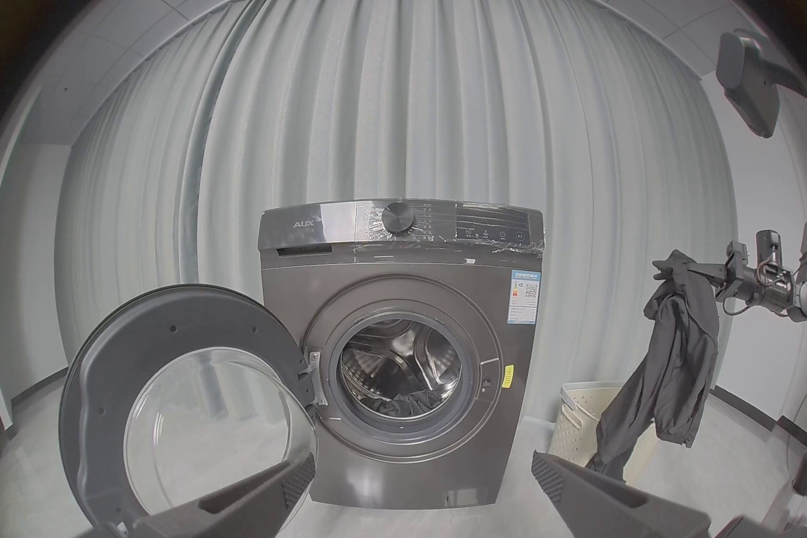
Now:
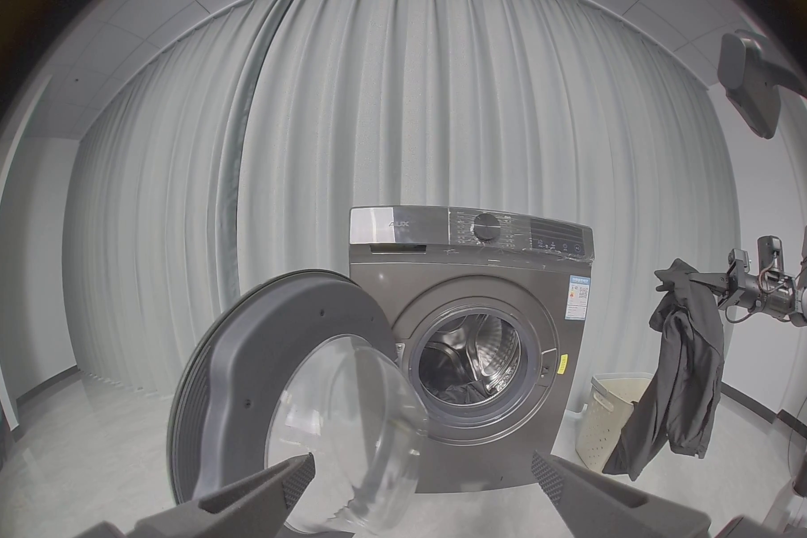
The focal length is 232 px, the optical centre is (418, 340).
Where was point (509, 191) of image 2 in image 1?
[470, 183]
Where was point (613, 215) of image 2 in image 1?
[591, 206]
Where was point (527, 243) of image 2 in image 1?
[451, 233]
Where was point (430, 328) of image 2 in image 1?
[344, 335]
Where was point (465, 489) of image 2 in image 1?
[409, 507]
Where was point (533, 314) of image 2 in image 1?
[466, 318]
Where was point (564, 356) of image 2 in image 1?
[510, 367]
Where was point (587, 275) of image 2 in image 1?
[536, 268]
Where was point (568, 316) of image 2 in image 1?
[512, 319]
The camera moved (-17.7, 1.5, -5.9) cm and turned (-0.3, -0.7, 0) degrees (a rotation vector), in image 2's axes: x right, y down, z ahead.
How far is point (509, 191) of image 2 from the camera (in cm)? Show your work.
Match in image 1: (470, 183)
Lens distortion: too large to triangulate
Estimated depth: about 85.4 cm
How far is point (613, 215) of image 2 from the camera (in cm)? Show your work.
Match in image 1: (591, 206)
Lens distortion: too large to triangulate
Estimated depth: about 78.7 cm
